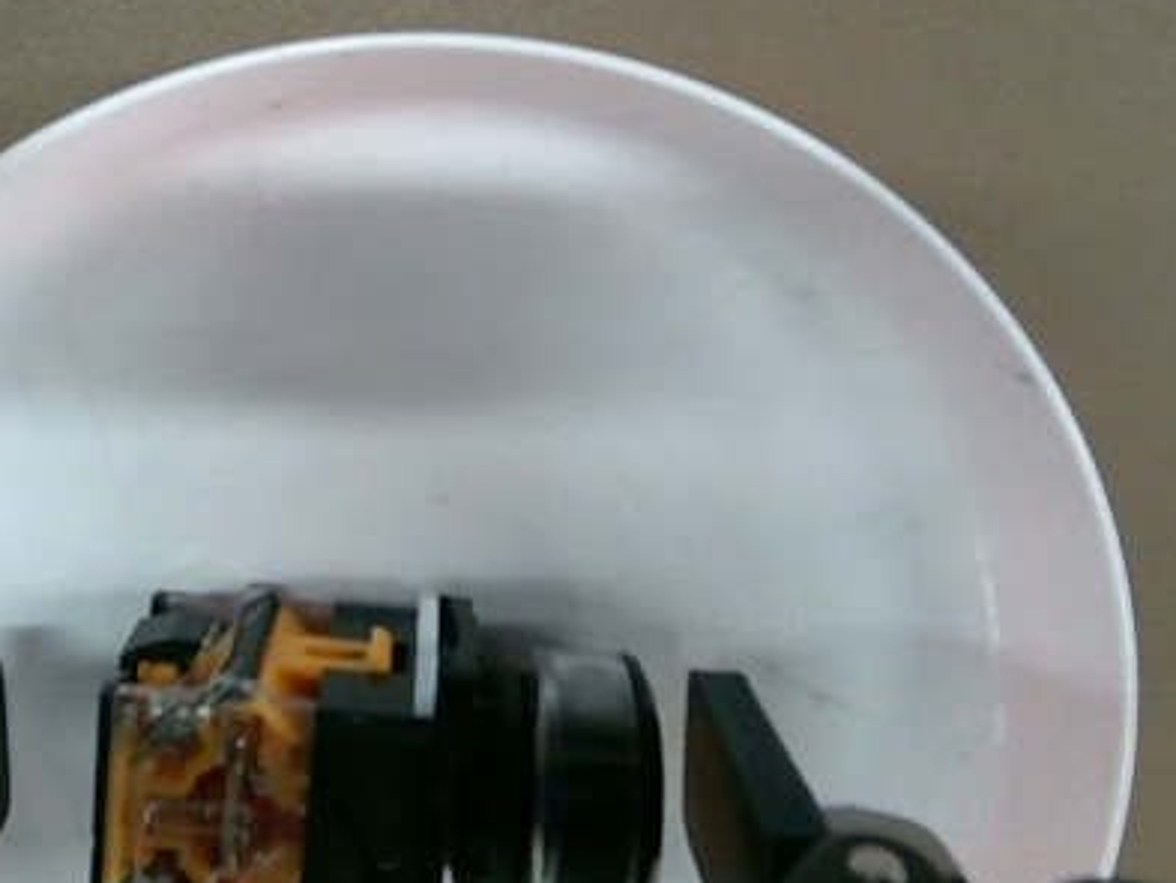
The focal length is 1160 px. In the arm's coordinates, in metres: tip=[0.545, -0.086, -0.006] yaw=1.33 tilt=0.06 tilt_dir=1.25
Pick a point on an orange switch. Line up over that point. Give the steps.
Orange switch: at (366, 797)
Where the gripper would land: (355, 699)
Error right in the picture ≈ 0.000 m
Error up in the picture ≈ 0.002 m
Picture right, in the arm's axes = (cos(yaw), sin(yaw)) = (cos(1.33), sin(1.33)) = (0.238, 0.971)
Picture up, in the arm's axes = (-sin(yaw), cos(yaw)) = (-0.971, 0.238)
Move = error right × picture right + error up × picture up = 0.000 × (0.238, 0.971) + 0.002 × (-0.971, 0.238) = (-0.002, 0.000) m
Target = tip + move = (0.545, -0.086) + (-0.002, 0.000) = (0.543, -0.086) m
Length of the move = √((-0.002)² + 0.000²) = 0.002 m
Lined up before the move (within 0.02 m)? 0.002 < 0.02, so yes
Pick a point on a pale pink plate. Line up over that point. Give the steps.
Pale pink plate: at (426, 333)
Where the gripper would land: (355, 699)
Error right in the picture ≈ 0.010 m
Error up in the picture ≈ 0.053 m
Picture right, in the arm's axes = (cos(yaw), sin(yaw)) = (cos(1.33), sin(1.33)) = (0.238, 0.971)
Picture up, in the arm's axes = (-sin(yaw), cos(yaw)) = (-0.971, 0.238)
Move = error right × picture right + error up × picture up = 0.010 × (0.238, 0.971) + 0.053 × (-0.971, 0.238) = (-0.049, 0.022) m
Target = tip + move = (0.545, -0.086) + (-0.049, 0.022) = (0.496, -0.064) m
Length of the move = √((-0.049)² + 0.022²) = 0.054 m
Lined up before the move (within 0.02 m)? 0.054 ≥ 0.02, so no
